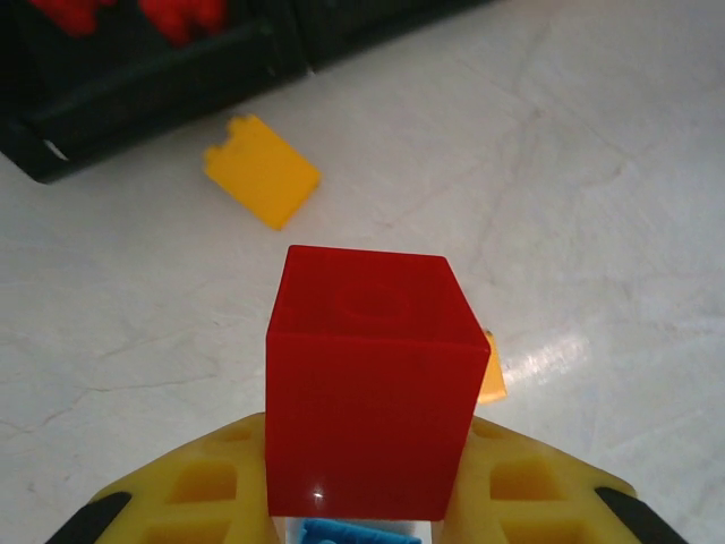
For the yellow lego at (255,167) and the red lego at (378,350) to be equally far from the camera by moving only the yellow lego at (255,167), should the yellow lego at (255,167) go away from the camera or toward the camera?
toward the camera
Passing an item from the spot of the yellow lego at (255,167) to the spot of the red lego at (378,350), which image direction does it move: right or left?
right
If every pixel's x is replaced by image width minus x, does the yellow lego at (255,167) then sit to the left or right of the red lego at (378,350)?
right
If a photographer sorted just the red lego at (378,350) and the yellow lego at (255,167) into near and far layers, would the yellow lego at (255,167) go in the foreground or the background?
the background
